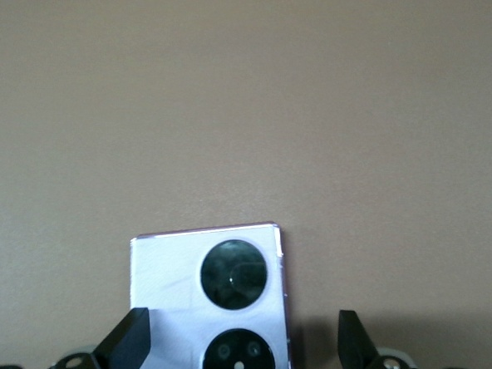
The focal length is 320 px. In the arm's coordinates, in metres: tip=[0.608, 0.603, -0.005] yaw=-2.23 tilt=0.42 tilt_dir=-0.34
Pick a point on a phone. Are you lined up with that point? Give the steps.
Phone: pixel (209, 284)
Going straight down, the gripper lands at: (246, 317)
Error right in the image ≈ -0.014 m
Error up in the image ≈ 0.017 m
Image right, in the arm's axes = (cos(yaw), sin(yaw)) = (cos(-2.23), sin(-2.23)) = (-0.612, -0.790)
Image up, in the arm's axes = (-sin(yaw), cos(yaw)) = (0.790, -0.612)
Move = error right × image right + error up × image up = -0.014 × (-0.612, -0.790) + 0.017 × (0.790, -0.612) = (0.022, 0.001) m
Goal = tip + move = (0.608, 0.603) + (0.022, 0.001) = (0.630, 0.604) m
Distance to move = √(0.022² + 0.001²) = 0.022 m
Lined up (within 0.02 m)? 0.022 ≥ 0.02, so no
